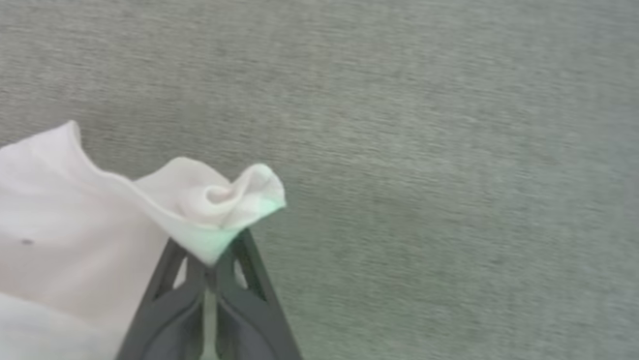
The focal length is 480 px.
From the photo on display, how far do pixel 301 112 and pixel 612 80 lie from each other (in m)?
0.121

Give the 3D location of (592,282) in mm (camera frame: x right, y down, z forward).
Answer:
(90, 34, 190)

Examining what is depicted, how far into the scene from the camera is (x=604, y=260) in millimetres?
193

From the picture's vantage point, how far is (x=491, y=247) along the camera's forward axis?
0.605 feet

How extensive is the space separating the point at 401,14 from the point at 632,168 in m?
0.100

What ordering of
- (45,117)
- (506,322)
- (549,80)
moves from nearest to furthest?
(45,117), (506,322), (549,80)

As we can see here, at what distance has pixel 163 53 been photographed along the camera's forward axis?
17.2 cm

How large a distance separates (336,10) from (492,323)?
0.406ft

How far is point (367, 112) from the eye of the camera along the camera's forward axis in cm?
18.4

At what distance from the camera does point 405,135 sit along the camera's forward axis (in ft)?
0.608

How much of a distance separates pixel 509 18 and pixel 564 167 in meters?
0.061

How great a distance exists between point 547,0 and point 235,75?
0.130m

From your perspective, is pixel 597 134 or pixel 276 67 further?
pixel 597 134

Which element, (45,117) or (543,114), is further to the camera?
(543,114)

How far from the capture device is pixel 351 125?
0.597 feet

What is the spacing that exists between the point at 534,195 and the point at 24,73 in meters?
0.191

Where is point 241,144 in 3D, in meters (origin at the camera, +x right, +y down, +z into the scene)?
(-0.027, -0.012, 0.171)

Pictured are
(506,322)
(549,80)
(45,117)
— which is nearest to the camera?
(45,117)

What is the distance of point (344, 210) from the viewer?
0.574ft

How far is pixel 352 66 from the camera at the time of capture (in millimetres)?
187

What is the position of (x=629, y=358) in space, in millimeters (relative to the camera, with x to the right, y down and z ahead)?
(100, 59, 188)

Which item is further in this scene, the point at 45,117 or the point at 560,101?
the point at 560,101

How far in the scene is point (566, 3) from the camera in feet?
0.703
